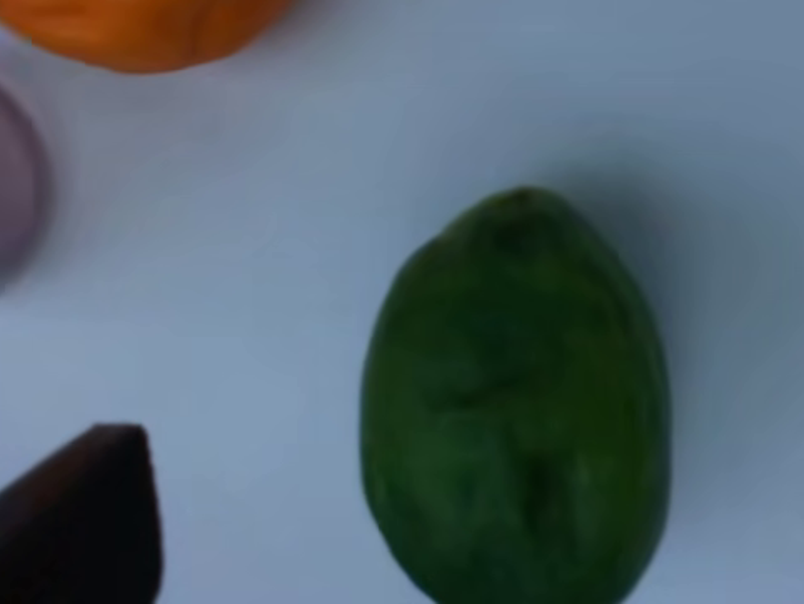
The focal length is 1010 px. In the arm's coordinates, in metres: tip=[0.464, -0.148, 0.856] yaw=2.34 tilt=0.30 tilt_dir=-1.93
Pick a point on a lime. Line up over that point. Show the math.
Lime: pixel (516, 397)
Spot straight below the gripper: (564, 329)
Gap right in the picture ≈ -0.008 m
Gap up in the picture ≈ -0.011 m
Picture right, in the arm's axes = (cos(yaw), sin(yaw)) = (cos(2.34), sin(2.34)) = (-0.696, 0.718)
Picture up, in the arm's axes = (-sin(yaw), cos(yaw)) = (-0.718, -0.696)
Move = gap right × picture right + gap up × picture up = -0.008 × (-0.696, 0.718) + (-0.011) × (-0.718, -0.696) = (0.013, 0.002) m
Target = tip + move = (0.464, -0.148) + (0.013, 0.002) = (0.477, -0.146) m
Length of the move = √(0.013² + 0.002²) = 0.013 m
Already lined up (within 0.02 m)? 0.013 < 0.02, so yes
